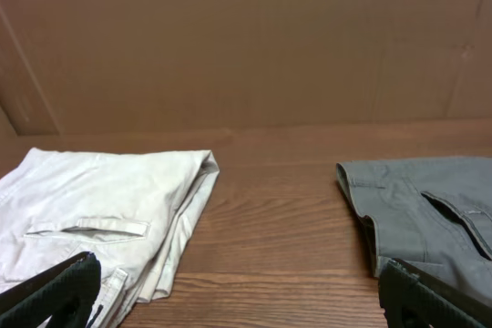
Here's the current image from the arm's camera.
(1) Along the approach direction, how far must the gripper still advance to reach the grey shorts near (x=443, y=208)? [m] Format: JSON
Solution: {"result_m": 0.193}
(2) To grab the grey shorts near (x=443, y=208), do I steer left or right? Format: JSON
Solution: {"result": "right"}
